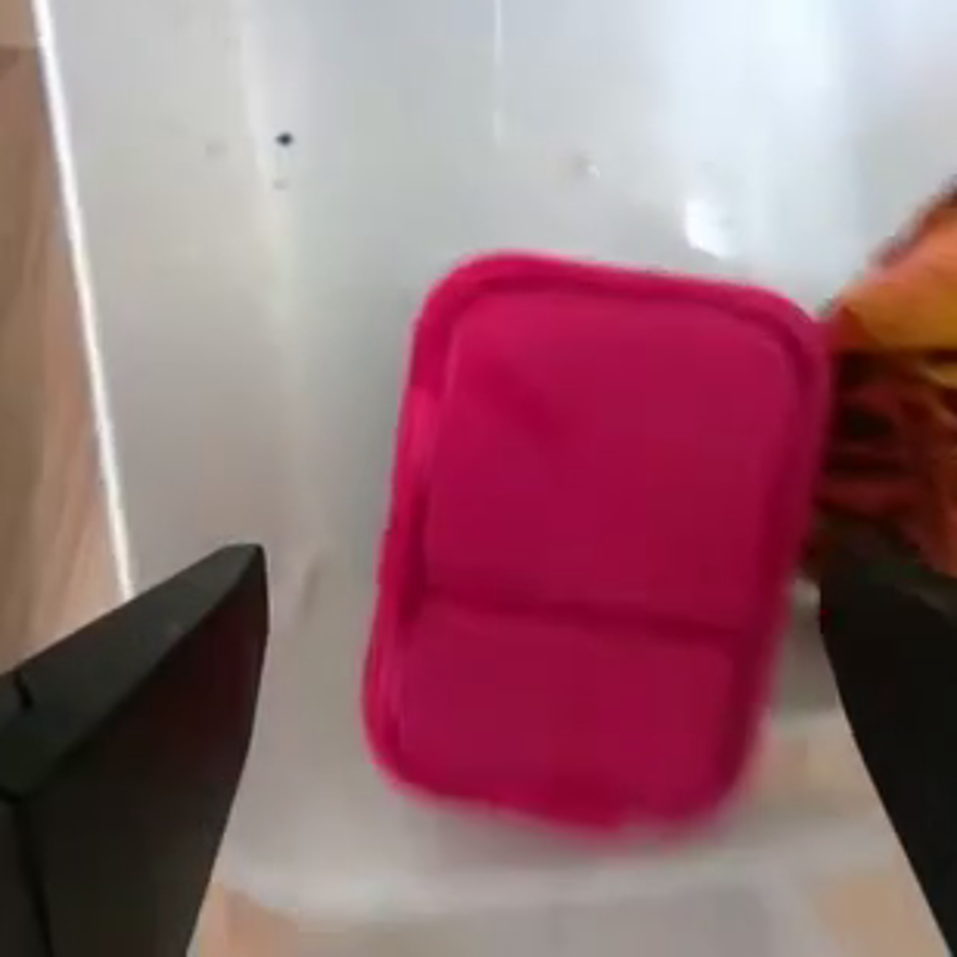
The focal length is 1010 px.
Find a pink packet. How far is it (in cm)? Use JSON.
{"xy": [598, 539], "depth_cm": 11.4}
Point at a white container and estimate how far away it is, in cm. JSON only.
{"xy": [262, 150], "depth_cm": 19.9}
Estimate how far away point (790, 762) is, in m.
0.208
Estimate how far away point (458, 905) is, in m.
0.213
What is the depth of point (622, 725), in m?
0.116
